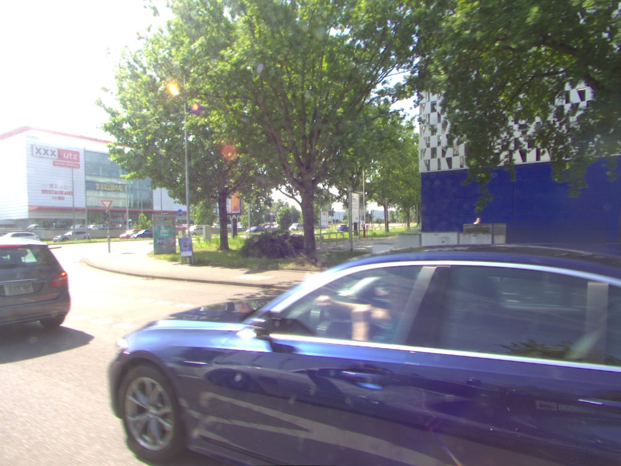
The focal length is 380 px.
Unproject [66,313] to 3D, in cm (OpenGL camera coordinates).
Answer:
(-404, -128, -610)

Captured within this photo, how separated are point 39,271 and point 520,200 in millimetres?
25377

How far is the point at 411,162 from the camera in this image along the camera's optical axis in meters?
47.6

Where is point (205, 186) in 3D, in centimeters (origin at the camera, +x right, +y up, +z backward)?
(-618, 264, -2222)

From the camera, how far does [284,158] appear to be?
593 inches

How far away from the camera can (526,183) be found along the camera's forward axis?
949 inches

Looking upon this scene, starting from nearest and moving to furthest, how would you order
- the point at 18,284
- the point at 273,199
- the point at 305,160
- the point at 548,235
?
the point at 18,284
the point at 548,235
the point at 305,160
the point at 273,199

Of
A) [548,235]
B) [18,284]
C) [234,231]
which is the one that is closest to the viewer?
[18,284]

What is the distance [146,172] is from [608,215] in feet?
86.6

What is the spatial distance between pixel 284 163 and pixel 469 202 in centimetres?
1535

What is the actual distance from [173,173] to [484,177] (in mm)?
20328

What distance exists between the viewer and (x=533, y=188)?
23926 mm

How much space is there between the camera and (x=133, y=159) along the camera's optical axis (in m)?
22.2

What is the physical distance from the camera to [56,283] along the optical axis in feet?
19.7

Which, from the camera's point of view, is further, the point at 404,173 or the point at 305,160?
the point at 404,173

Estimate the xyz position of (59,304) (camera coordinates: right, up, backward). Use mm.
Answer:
(-4029, -1093, -5925)

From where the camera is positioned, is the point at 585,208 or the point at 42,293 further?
the point at 585,208

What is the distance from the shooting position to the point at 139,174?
2471cm

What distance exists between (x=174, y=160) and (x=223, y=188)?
545 cm

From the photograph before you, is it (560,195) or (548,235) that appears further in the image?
(560,195)

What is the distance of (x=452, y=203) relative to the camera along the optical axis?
26217 mm

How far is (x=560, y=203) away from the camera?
76.3 feet

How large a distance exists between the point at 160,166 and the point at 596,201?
25.5m
